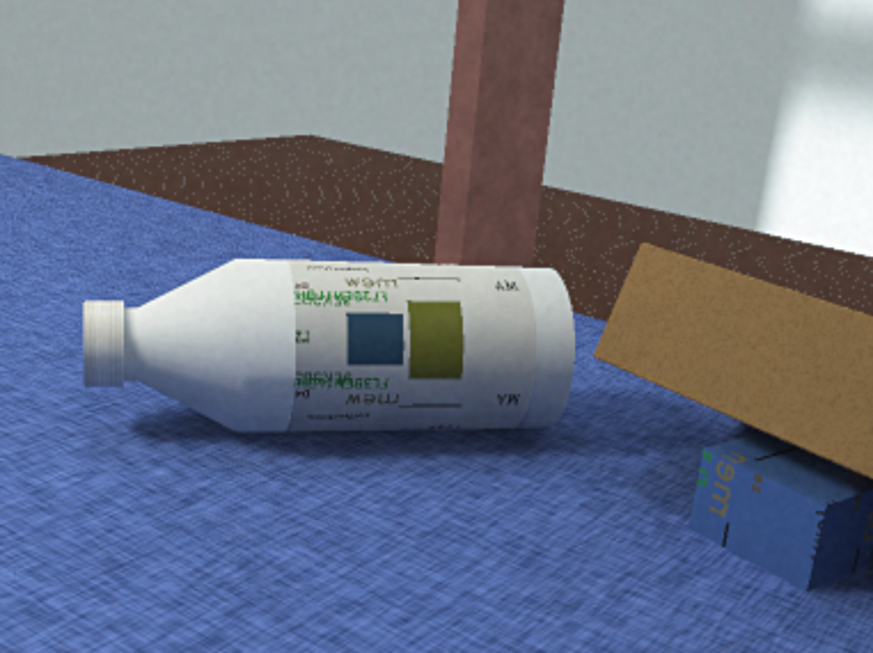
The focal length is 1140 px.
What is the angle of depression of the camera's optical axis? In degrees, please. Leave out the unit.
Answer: 17
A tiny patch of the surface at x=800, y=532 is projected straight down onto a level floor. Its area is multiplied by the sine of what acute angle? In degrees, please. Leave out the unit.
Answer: 0
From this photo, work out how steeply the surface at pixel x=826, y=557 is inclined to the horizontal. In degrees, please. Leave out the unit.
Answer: 89
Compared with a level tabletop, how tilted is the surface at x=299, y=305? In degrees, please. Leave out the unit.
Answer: 45
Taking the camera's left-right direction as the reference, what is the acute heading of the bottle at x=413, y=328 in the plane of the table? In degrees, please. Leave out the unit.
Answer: 14
